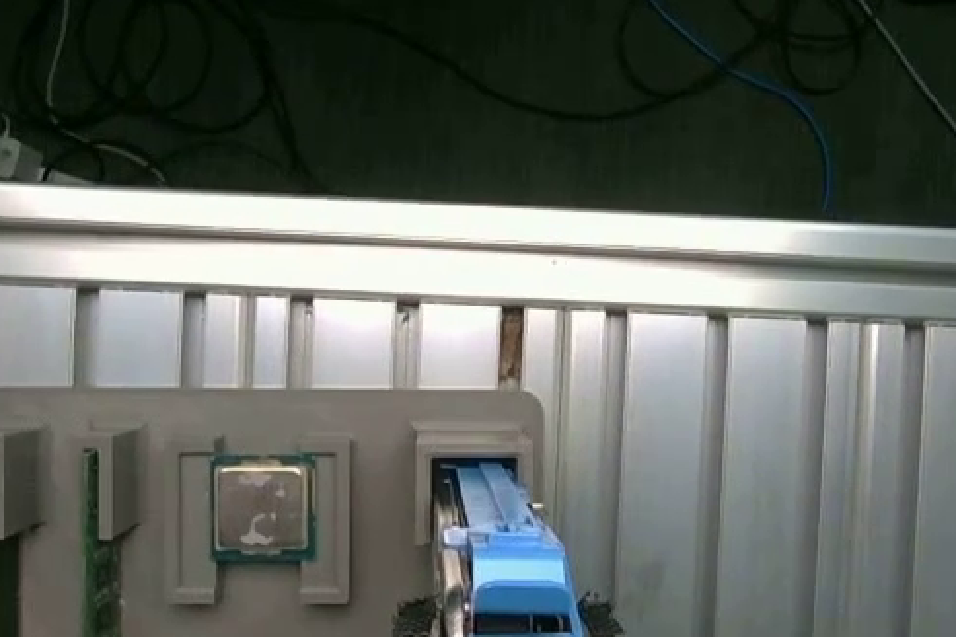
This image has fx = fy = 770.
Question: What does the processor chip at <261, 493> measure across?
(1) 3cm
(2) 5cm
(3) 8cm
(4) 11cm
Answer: 1

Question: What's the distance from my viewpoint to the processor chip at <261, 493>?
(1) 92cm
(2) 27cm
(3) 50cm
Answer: 2

